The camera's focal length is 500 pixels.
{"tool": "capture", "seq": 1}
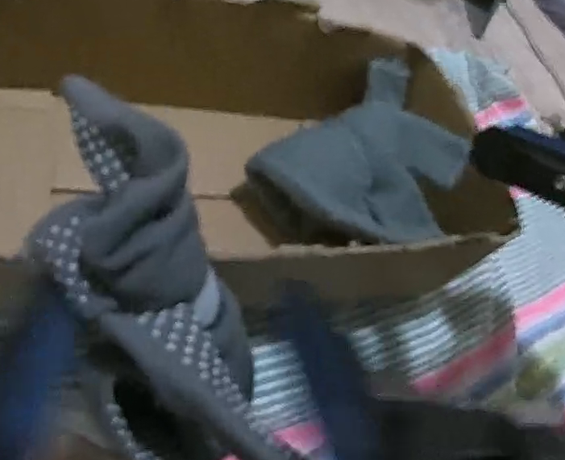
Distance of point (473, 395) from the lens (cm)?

24.4

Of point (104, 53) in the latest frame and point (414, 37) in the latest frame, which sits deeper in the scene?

point (414, 37) in the latest frame

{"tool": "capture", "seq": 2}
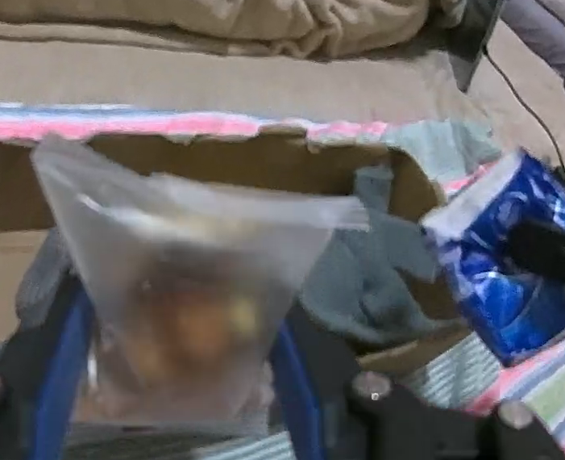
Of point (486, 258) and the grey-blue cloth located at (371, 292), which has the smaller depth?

point (486, 258)

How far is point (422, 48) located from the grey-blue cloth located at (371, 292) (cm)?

60.4

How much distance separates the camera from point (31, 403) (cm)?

7.1

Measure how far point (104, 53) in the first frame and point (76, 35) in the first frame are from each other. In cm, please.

1.7

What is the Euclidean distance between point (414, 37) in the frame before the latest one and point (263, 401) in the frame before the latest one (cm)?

46.8

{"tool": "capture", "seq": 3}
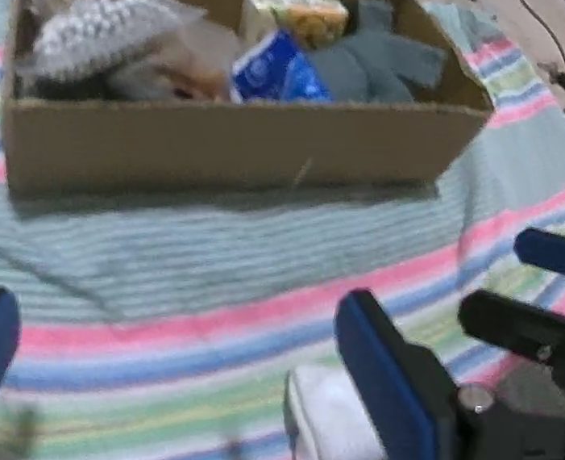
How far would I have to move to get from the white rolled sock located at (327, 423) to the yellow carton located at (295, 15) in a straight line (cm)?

22.1

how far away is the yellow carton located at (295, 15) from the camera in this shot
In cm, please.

27.4

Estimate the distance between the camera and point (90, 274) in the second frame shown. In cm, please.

10.4

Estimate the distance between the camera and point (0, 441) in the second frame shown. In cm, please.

6.3

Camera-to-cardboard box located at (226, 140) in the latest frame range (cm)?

20.6

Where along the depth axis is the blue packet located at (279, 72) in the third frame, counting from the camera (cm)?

25.0

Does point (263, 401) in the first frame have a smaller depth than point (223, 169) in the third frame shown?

yes

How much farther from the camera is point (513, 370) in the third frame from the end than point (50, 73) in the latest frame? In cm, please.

8.0

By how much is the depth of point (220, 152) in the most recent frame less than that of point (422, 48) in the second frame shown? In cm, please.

53.1

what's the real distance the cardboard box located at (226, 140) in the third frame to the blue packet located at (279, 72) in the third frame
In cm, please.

6.6

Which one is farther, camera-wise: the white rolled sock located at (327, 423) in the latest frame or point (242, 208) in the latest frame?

point (242, 208) in the latest frame

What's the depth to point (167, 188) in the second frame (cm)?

10.6

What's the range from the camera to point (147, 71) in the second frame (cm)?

41.8

